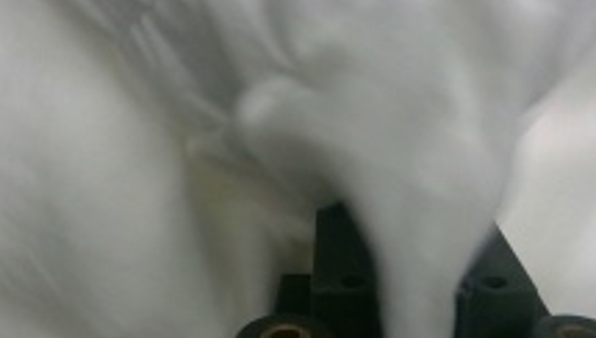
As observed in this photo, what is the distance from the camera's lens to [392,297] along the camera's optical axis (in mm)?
85

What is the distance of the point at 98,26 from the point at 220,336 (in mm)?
91

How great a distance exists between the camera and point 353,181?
0.341ft

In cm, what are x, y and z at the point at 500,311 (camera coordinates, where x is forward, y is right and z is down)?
(7.4, 2.6, 1.8)

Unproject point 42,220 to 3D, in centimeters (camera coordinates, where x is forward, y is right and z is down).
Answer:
(13.3, -5.5, 1.1)

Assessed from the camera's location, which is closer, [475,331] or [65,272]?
[475,331]

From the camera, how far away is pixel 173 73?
15.6 cm

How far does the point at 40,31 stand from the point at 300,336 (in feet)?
0.42

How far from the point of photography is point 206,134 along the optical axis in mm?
145

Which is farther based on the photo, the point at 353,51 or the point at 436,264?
the point at 353,51

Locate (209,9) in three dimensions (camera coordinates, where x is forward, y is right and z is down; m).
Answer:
(0.155, -0.022, -0.039)

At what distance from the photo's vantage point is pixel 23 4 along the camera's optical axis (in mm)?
171

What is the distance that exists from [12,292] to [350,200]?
76 mm

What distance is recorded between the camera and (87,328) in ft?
0.41

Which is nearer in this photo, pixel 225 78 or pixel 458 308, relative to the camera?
pixel 458 308

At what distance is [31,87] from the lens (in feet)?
0.51

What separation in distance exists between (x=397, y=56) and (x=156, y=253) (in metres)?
0.07

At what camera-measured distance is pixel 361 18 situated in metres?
0.14

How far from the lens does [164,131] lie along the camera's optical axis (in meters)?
0.15
